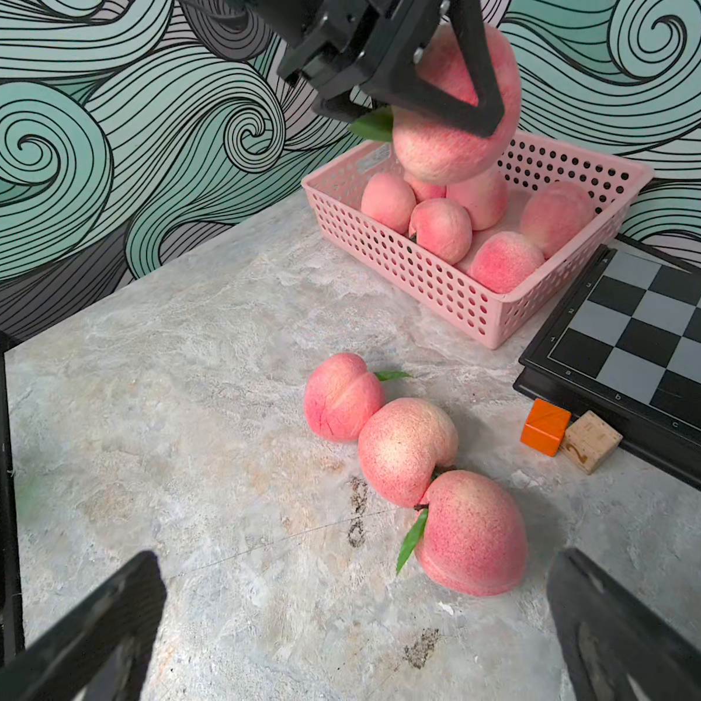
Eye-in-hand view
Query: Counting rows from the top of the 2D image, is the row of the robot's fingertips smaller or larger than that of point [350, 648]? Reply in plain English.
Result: The row number is smaller for the robot's fingertips.
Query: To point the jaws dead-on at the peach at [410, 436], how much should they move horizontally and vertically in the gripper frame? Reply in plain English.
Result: The sideways and vertical offset from the gripper's axis to the peach at [410, 436] is 0.044 m to the right and 0.099 m down.
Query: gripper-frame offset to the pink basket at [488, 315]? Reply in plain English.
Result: Using the gripper's own axes, the move from the fingertips to the pink basket at [488, 315] is 0.131 m to the right, 0.056 m down and 0.290 m forward.
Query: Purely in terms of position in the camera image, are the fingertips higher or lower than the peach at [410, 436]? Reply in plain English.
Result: The fingertips are lower in the camera image.
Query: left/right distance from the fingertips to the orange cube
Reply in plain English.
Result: Measured left/right from the fingertips, the orange cube sits 0.158 m to the right.
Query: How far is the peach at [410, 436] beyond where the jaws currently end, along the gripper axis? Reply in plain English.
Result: The remaining forward travel before the fingers are even with the peach at [410, 436] is 0.173 m.
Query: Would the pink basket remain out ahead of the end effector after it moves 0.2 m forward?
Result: Yes
